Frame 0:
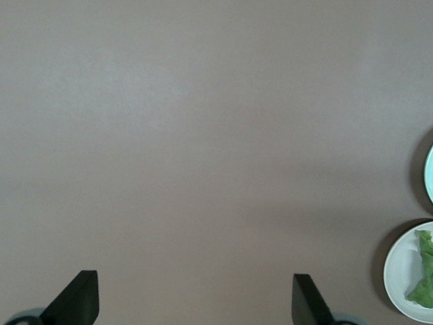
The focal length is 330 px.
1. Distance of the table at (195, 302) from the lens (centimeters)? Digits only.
64.0
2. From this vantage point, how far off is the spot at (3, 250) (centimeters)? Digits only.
63.6
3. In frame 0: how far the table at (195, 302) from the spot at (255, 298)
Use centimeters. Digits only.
11.6
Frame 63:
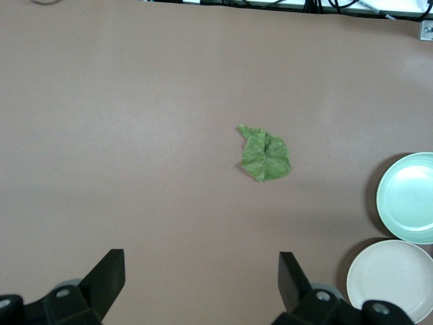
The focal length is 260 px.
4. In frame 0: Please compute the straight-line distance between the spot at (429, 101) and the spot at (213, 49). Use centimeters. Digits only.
39.6
